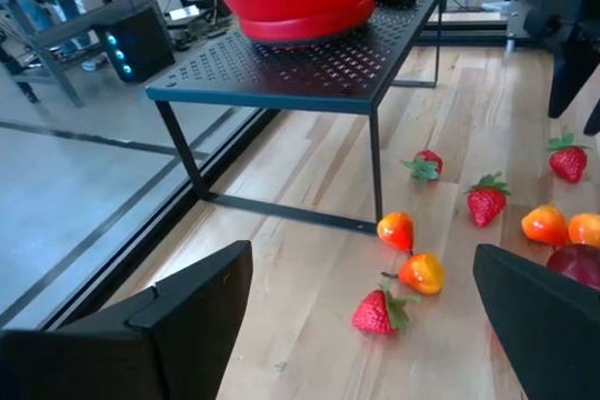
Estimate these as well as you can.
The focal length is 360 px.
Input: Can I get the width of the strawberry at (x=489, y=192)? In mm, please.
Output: Just about 42 millimeters.
